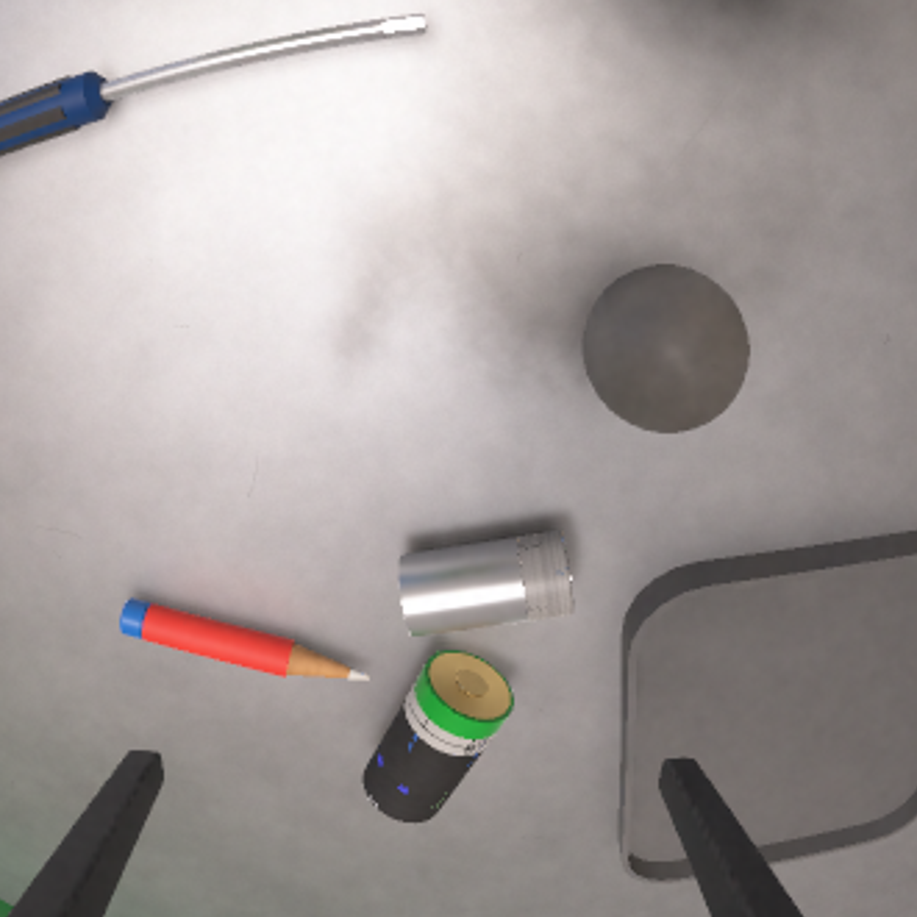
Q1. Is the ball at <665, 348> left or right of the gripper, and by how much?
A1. right 5.6 centimetres

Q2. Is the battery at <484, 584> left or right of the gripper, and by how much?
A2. right 2.0 centimetres

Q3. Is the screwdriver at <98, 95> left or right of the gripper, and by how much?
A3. left 8.1 centimetres

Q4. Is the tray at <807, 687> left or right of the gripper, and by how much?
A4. right 15.2 centimetres

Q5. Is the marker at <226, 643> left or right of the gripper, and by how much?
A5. left 6.4 centimetres

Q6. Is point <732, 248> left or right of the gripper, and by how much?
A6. right 8.7 centimetres

